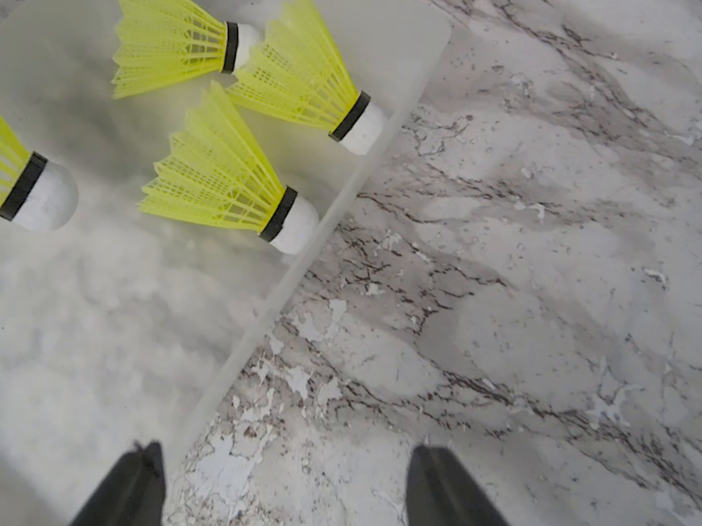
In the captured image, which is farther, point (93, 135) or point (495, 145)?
point (495, 145)

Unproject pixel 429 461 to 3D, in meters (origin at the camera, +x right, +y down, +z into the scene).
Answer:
(0.012, 0.030, 0.098)

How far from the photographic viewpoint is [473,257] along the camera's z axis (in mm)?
280

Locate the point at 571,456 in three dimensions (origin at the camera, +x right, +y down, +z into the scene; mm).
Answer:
(92, 75, 266)

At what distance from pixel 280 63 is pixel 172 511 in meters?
0.185

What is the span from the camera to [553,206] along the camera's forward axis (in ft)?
0.964

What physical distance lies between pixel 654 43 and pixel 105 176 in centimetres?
31.8

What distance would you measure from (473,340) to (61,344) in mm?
189

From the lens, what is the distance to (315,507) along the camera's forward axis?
0.796 feet

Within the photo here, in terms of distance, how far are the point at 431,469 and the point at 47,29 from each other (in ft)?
0.828

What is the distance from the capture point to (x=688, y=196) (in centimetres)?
30.7

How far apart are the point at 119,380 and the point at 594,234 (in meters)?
0.239

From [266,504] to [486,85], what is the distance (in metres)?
0.226

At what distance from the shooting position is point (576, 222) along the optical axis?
0.962 feet

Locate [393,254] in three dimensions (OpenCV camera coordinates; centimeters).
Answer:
(1.9, -0.6, 27.4)

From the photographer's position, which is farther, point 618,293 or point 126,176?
point 618,293

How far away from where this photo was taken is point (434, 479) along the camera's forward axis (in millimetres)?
95

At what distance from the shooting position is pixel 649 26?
1.091 feet

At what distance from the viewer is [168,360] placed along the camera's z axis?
244mm

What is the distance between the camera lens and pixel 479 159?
294 mm

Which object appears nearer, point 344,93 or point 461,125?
point 344,93
